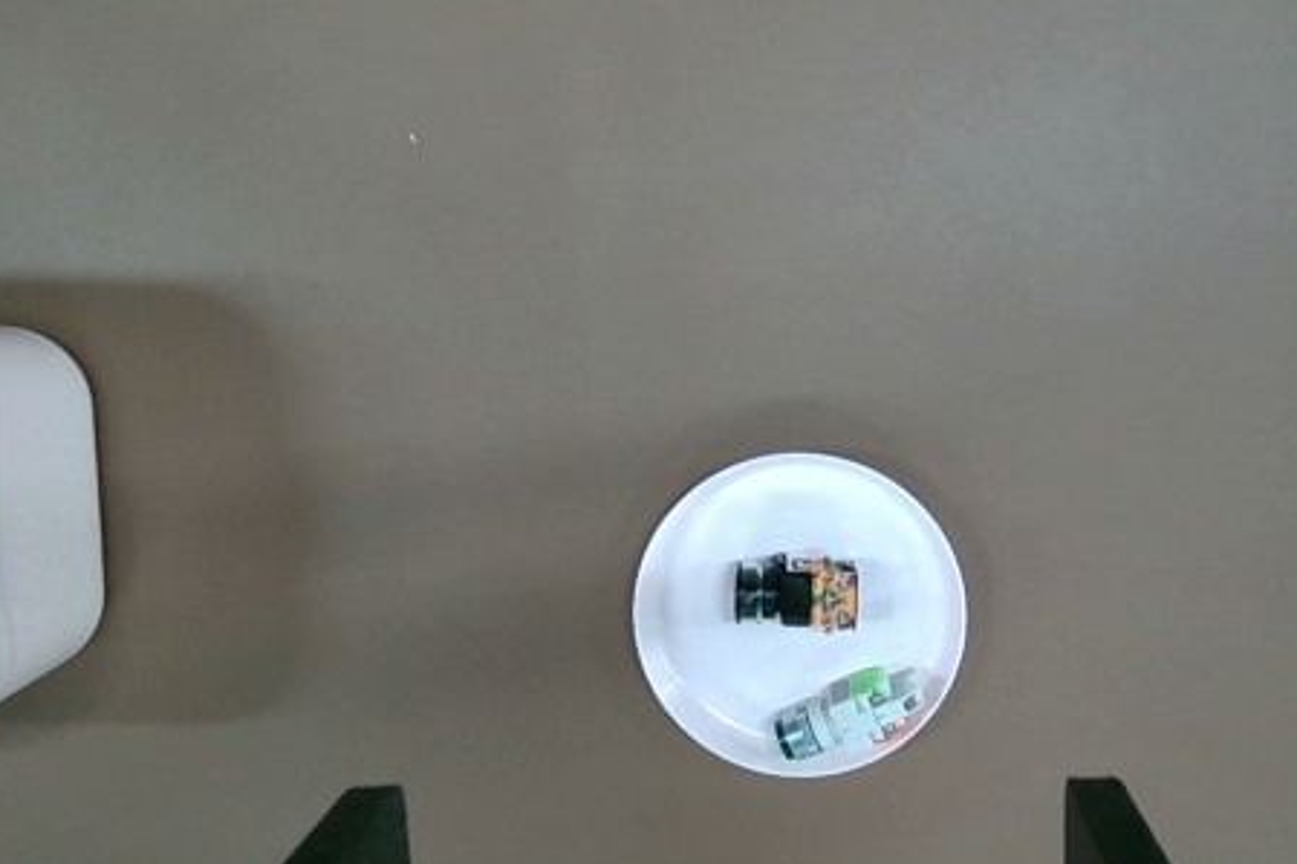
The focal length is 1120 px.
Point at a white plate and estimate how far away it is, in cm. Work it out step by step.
Pixel: (723, 674)
Endpoints: (636, 615), (963, 615)
Apparent size = 963 - 636 = 327 px
True size ≈ 18.2 cm
Depth = focal length * true size / apparent size = 1120 * 18.2 / 327 = 62.3 cm
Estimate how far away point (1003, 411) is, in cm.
61.9
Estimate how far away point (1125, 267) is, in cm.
60.9
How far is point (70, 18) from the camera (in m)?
0.61
